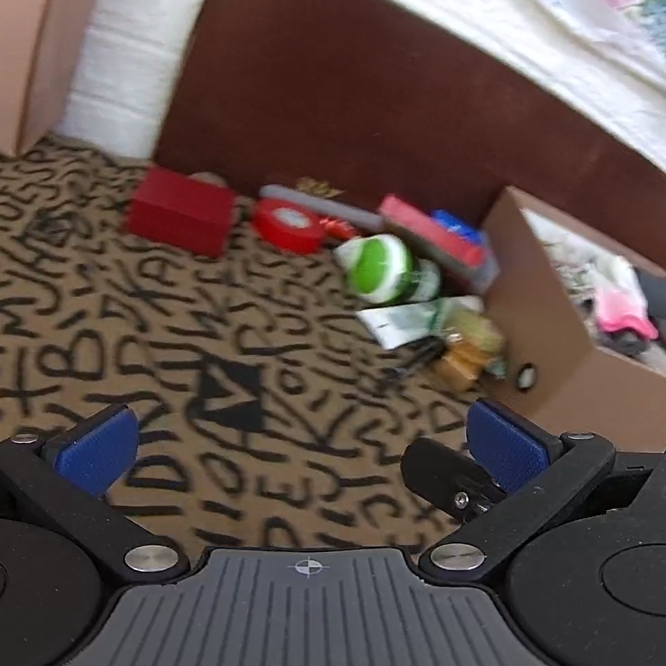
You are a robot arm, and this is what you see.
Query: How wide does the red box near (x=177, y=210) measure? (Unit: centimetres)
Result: 8.1
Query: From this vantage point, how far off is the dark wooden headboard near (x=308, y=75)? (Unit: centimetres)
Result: 49.0
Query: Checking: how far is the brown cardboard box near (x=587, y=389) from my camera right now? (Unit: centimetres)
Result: 35.3
